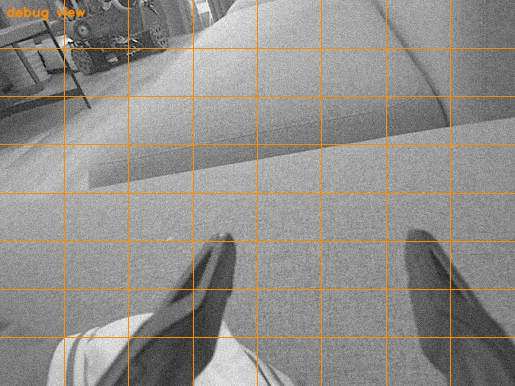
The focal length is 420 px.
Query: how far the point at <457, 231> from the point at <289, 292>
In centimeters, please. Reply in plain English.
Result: Looks like 11.2 cm.
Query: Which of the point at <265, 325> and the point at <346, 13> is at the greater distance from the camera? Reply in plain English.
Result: The point at <346, 13> is the more distant one.
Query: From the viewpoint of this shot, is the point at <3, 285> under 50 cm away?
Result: yes
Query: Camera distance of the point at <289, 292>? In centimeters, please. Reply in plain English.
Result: The camera is 25.0 cm from the point at <289, 292>.
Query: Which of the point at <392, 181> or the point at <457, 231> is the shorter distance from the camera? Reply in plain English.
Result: The point at <457, 231> is closer.
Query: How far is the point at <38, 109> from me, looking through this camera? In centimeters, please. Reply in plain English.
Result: 269.7 cm from the camera.
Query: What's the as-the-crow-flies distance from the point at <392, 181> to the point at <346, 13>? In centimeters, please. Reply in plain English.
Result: About 85.5 cm, straight-line.
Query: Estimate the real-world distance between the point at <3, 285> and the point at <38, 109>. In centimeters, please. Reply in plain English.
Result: Somewhere around 263.9 cm.
